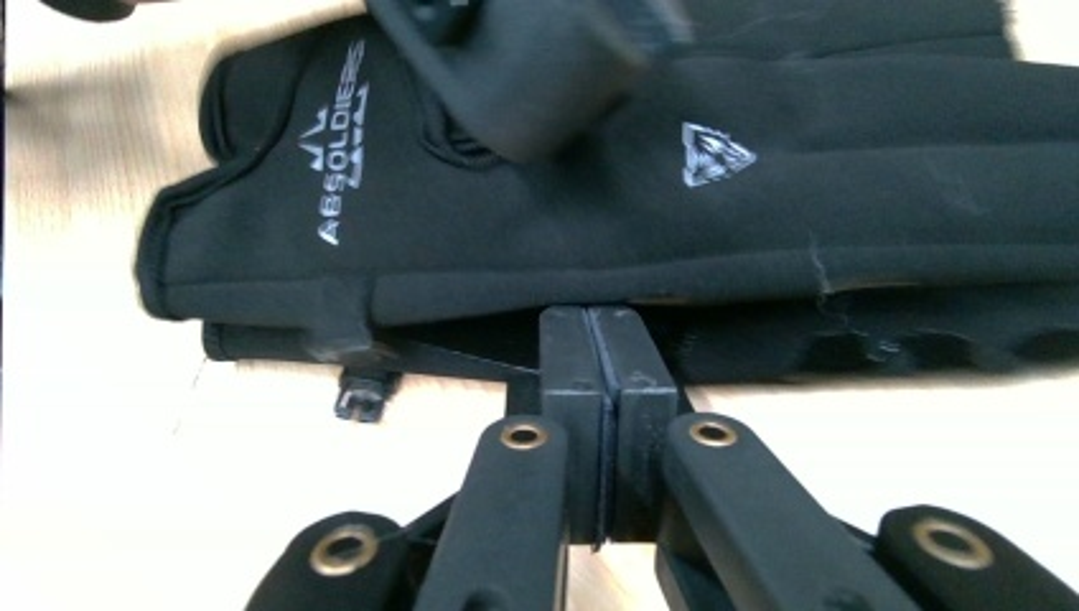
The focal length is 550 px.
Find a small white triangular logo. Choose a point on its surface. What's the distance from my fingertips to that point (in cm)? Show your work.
Where the fingertips would meet: at (581, 347), depth ≈ 11.2 cm
Small white triangular logo: at (716, 159), depth ≈ 10.8 cm
Forward = object depth − fingertip depth = 10.8 − 11.2 = -0.4 cm
Right of the fingertips ≈ 2.6 cm
Down from the fingertips ≈ -3.7 cm
Straight-line distance = √(forward² + right² + down²) = √((-0.4)² + 2.6² + (-3.7)²) = 4.5 cm
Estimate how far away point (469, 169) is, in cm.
11.2
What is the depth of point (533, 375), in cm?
10.4
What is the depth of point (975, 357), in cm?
9.9
